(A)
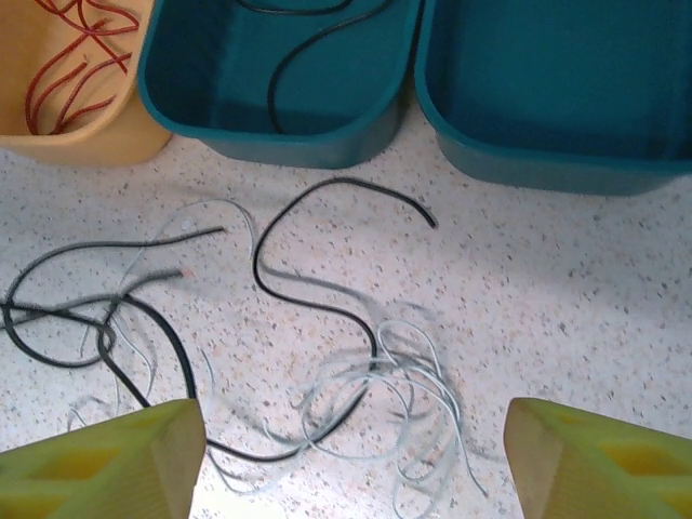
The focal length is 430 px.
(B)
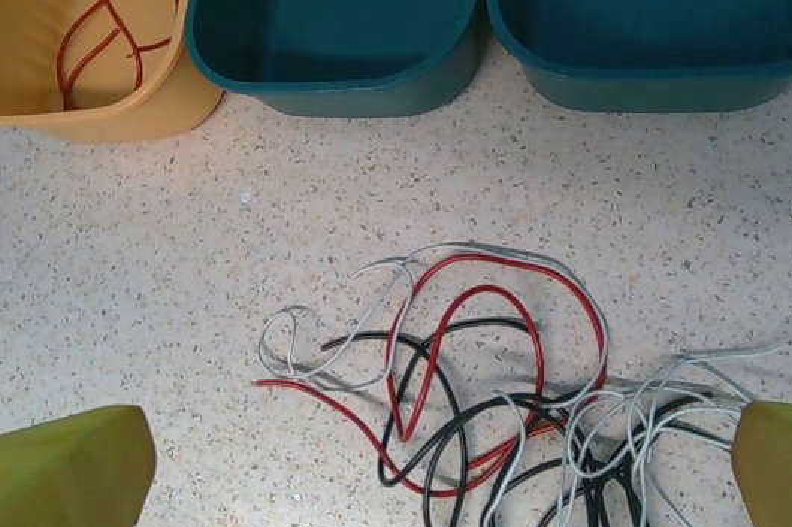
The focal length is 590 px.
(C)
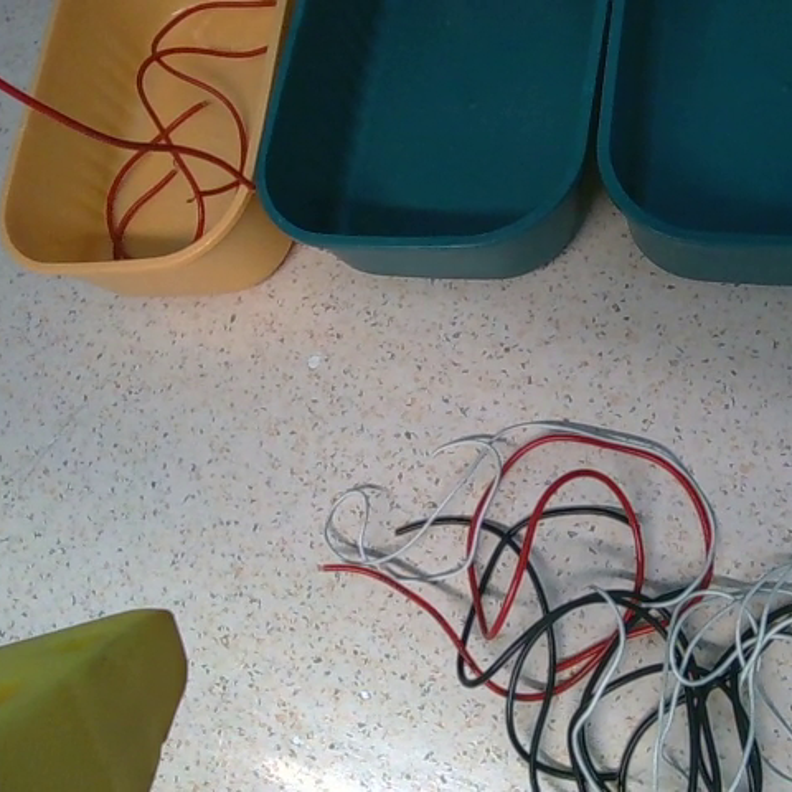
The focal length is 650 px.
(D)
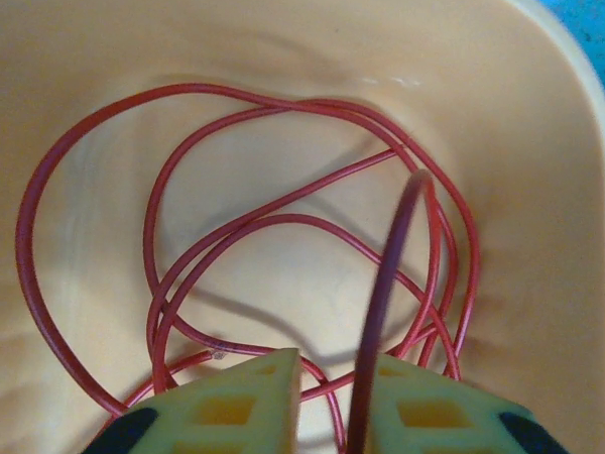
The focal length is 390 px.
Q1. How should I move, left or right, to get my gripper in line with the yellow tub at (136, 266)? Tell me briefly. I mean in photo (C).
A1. Left!

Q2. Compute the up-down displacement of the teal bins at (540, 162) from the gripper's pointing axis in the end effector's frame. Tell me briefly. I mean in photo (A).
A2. 28mm up in the wrist view.

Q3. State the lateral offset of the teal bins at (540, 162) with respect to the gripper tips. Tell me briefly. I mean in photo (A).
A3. Maybe 87mm to the right.

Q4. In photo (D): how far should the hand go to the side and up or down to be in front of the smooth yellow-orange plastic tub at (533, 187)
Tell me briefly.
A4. 62mm to the right and 30mm up.

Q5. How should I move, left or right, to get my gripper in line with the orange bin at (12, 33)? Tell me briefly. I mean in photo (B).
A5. For the orange bin at (12, 33), it's left.

